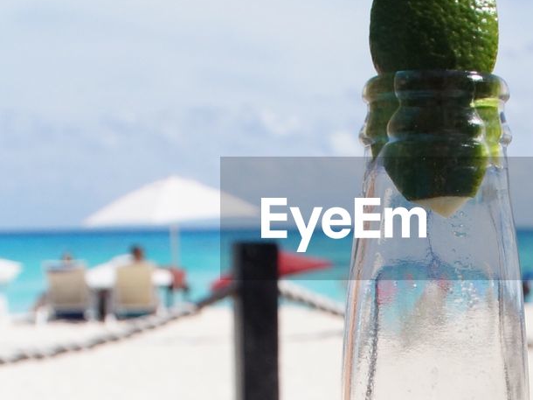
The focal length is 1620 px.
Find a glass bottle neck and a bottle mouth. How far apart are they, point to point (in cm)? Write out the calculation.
Glass bottle neck: pixel (437, 370), depth ≈ 30.7 cm
Bottle mouth: pixel (432, 97), depth ≈ 30.5 cm
Gap in the image plane ≈ 5.2 cm
Depth gap = 30.7 - 30.5 = 0.2 cm
Straight-line distance = sqrt(gap in the image plane^2 + depth gap^2) = sqrt(5.2^2 + 0.2^2) = 5.2 cm
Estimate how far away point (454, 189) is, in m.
0.305
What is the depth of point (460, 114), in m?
0.304
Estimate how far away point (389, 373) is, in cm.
30.9
